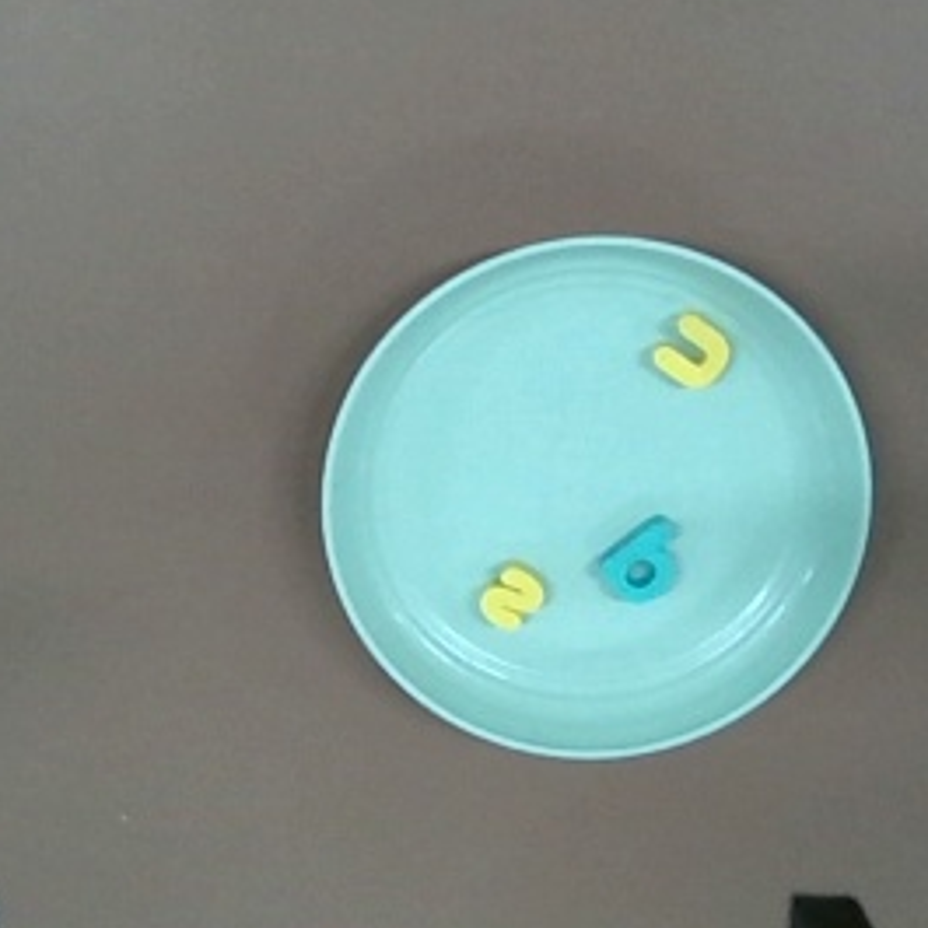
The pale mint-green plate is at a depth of 0.50 m.
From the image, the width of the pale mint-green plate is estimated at 0.20 m.
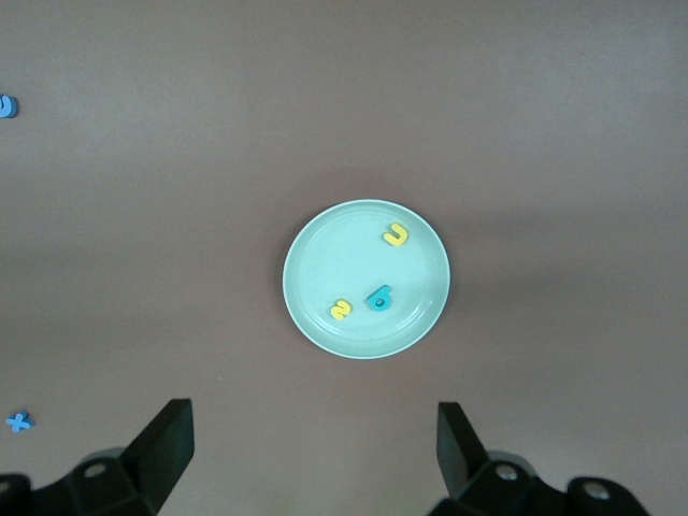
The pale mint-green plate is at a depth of 0.50 m.
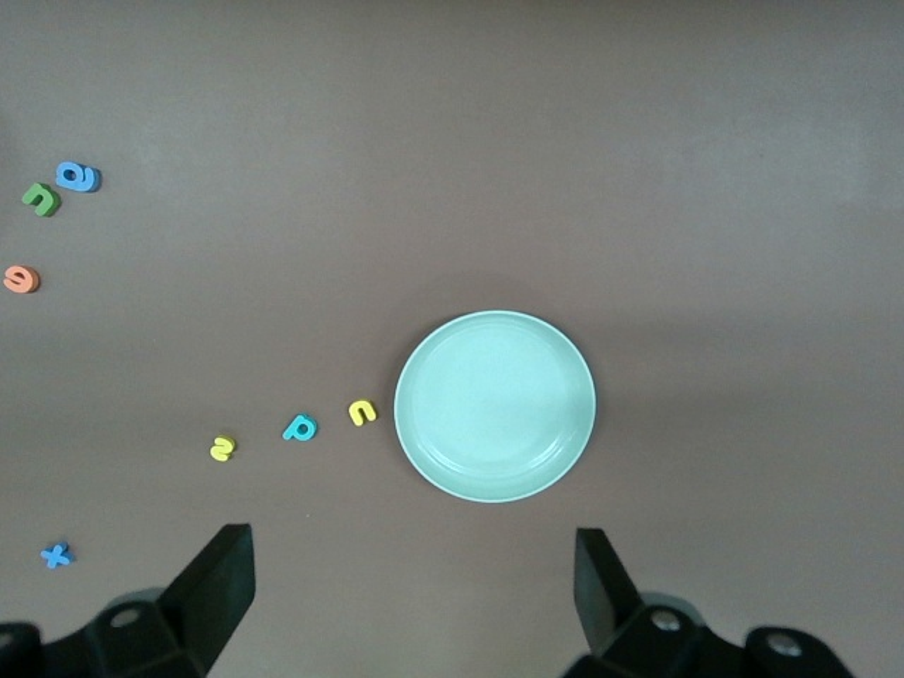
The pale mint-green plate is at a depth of 0.56 m.
